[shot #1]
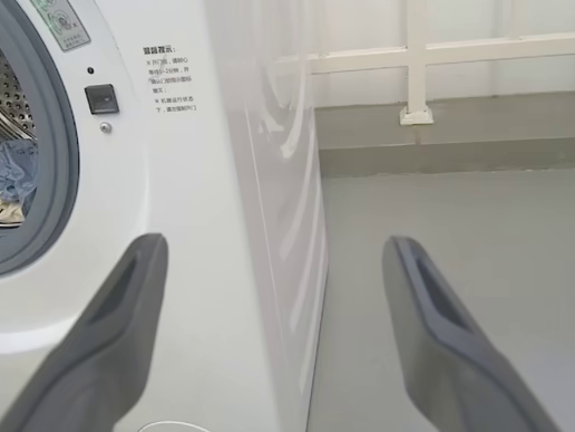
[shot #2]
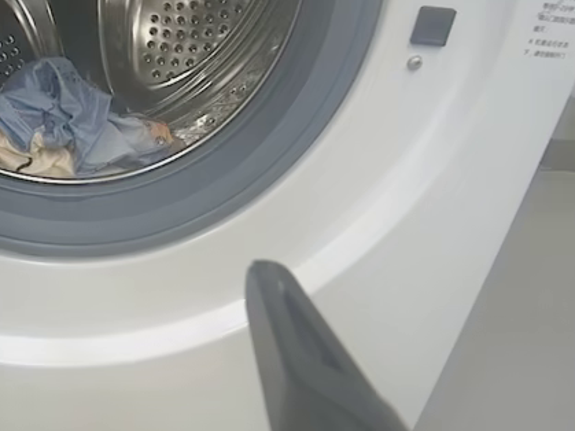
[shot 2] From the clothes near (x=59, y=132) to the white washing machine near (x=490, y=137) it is 29.0 cm.
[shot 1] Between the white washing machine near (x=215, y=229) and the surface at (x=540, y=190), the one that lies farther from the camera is the surface at (x=540, y=190).
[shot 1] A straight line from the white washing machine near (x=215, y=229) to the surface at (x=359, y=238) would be 64.4 cm long.
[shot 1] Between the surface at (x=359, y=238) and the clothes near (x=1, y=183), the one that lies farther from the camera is the surface at (x=359, y=238).
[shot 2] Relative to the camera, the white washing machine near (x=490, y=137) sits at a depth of 44.0 cm.
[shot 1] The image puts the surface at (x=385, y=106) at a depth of 136.5 cm.
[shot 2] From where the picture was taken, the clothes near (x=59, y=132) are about 47.7 cm away.
